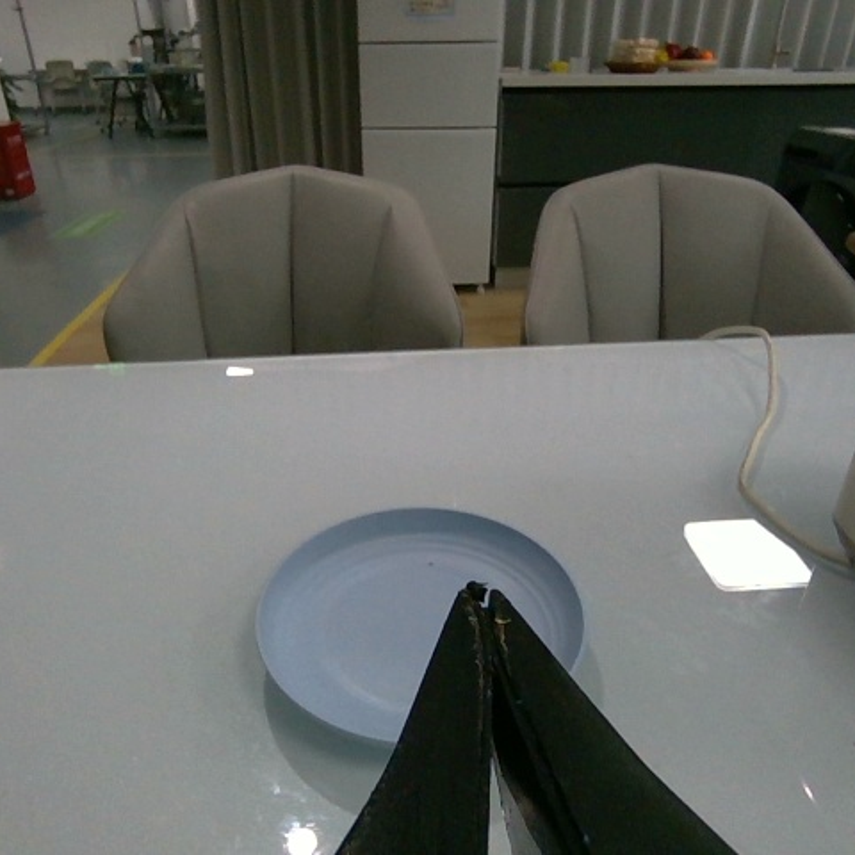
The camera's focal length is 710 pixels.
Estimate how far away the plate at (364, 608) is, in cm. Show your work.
Actual span ≈ 19.7 cm
Edge pixels: (268, 676), (550, 555)
Span in the image = √((550 - 268)² + (676 - 555)²) = 307 px
Distance = focal length × actual span / span in the image = 710 × 19.7 / 307 = 45.6 cm
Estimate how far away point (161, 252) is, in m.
0.959
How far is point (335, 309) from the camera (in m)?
0.987
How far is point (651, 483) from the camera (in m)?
0.584
